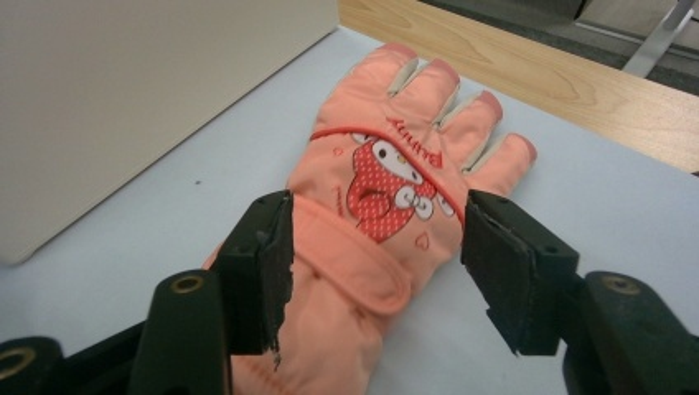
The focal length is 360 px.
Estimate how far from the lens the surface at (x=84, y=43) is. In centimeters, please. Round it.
~17 cm

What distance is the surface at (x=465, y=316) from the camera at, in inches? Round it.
~7 in

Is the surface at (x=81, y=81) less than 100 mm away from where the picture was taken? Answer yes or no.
no

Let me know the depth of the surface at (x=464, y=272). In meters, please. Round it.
~0.18 m

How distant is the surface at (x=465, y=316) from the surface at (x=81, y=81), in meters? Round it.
~0.22 m

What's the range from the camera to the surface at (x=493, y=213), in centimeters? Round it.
~9 cm

